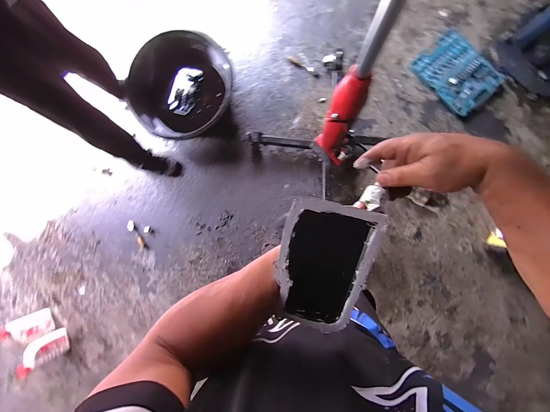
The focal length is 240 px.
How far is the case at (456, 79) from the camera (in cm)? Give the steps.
Edge pixels: (430, 49), (484, 103)
Physical size ≈ 39.3 cm
Size in pixels = √((484 - 430)² + (103 - 49)²) = 76 px
Depth = focal length × physical size / size in pixels = 240 × 39.3 / 76 = 124.1 cm
